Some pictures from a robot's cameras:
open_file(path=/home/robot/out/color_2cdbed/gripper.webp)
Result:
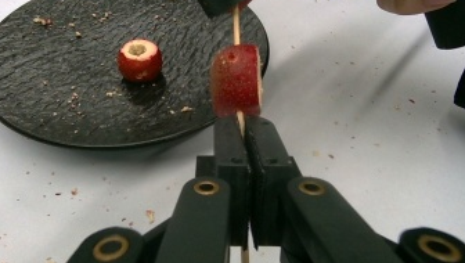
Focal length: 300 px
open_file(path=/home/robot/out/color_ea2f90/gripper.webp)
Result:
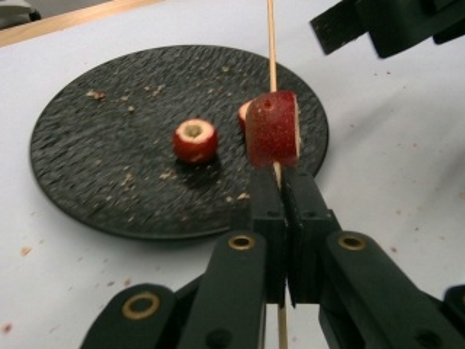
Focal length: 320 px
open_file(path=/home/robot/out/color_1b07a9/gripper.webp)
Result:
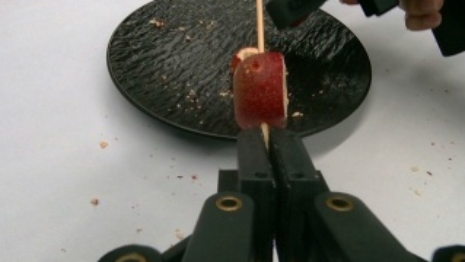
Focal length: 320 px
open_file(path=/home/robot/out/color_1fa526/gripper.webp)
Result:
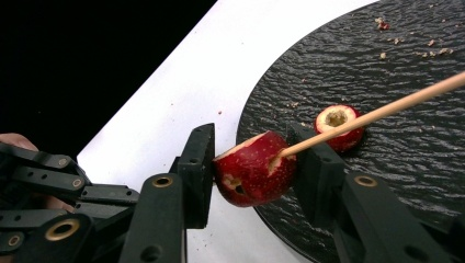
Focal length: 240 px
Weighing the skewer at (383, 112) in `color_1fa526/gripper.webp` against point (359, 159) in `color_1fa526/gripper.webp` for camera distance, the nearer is the skewer at (383, 112) in `color_1fa526/gripper.webp`.
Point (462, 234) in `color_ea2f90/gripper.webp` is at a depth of 0.193m.
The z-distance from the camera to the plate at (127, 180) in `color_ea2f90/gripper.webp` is 0.206m.
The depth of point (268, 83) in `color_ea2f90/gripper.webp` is 0.274m.
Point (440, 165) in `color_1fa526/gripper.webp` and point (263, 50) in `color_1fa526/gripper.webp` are 0.220m apart.
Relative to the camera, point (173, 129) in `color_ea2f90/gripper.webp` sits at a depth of 0.243m.
